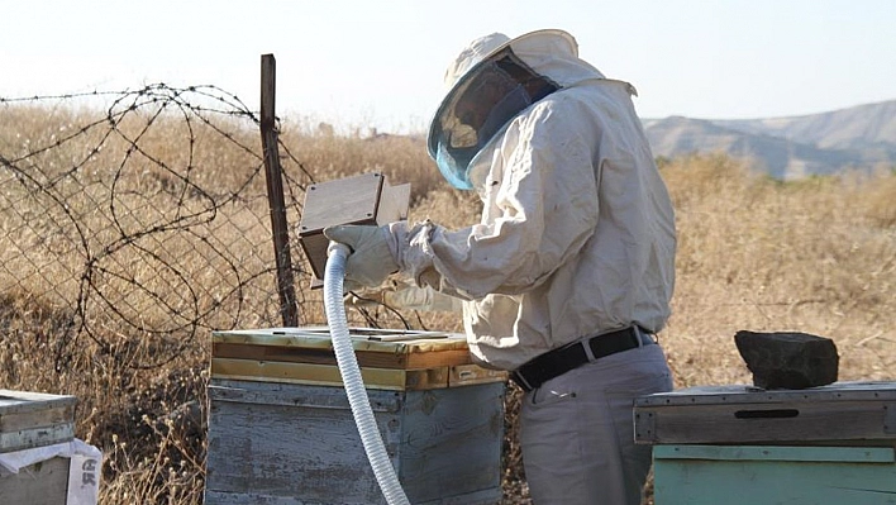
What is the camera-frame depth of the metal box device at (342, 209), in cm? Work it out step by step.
Edges: (309, 263), (410, 184)
Real size across the line of sight ≈ 34.5 cm
Size in pixels = √((410 − 309)² + (263 − 184)²) = 128 px
Focal length ≈ 2420 px
Depth = focal length × real size / size in pixels = 2420 × 34.5 / 128 = 652.3 cm
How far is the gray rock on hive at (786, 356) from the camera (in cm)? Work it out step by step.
Edges: (739, 353), (839, 356)
Real size across the line of sight ≈ 22.9 cm
Size in pixels = √((839 − 739)² + (356 − 353)²) = 100 px
Depth = focal length × real size / size in pixels = 2420 × 22.9 / 100 = 554.2 cm
